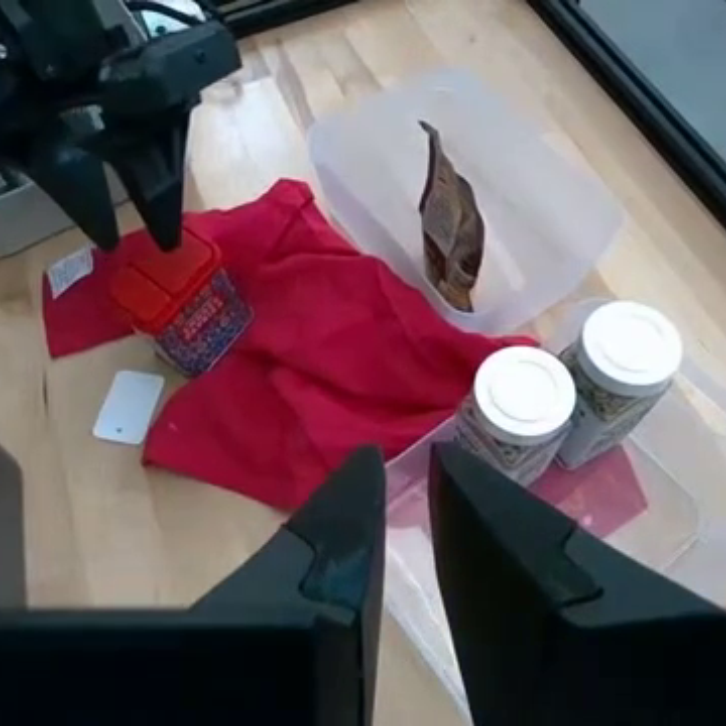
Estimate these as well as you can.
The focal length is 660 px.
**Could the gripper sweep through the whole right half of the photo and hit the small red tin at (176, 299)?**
No.

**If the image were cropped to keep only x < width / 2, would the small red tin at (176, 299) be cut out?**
No.

